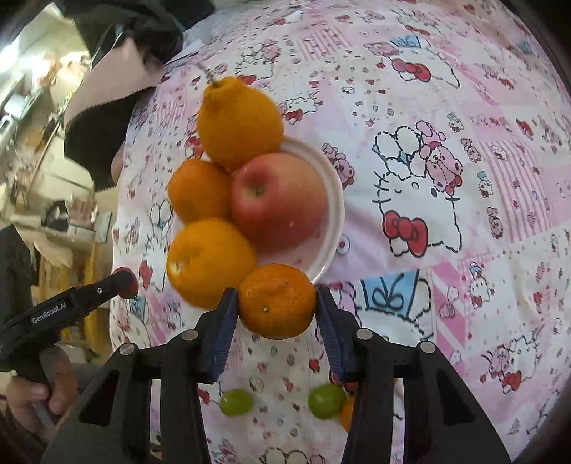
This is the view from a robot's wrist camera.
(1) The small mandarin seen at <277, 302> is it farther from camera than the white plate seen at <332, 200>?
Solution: Nope
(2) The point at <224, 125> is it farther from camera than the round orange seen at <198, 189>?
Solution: Nope
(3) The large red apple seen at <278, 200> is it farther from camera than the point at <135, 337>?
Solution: Nope
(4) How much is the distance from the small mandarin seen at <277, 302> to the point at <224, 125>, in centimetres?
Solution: 14.1 cm
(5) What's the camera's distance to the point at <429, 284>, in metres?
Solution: 0.146 m
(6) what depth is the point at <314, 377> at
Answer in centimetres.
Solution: 16.9 cm
